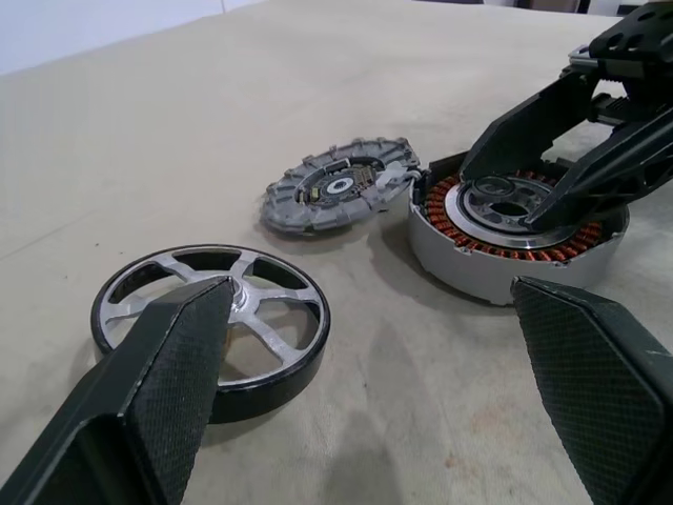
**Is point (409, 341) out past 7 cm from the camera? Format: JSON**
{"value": true}

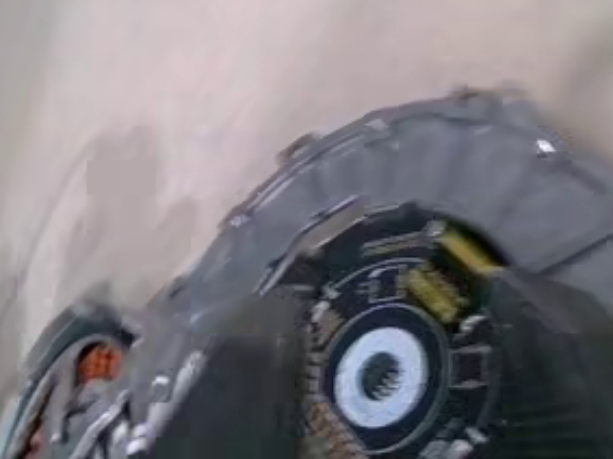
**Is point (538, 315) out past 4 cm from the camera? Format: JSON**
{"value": true}

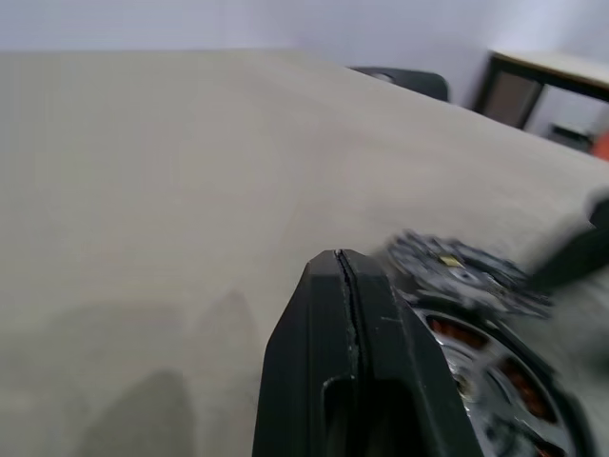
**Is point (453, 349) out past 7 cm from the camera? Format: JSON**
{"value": true}

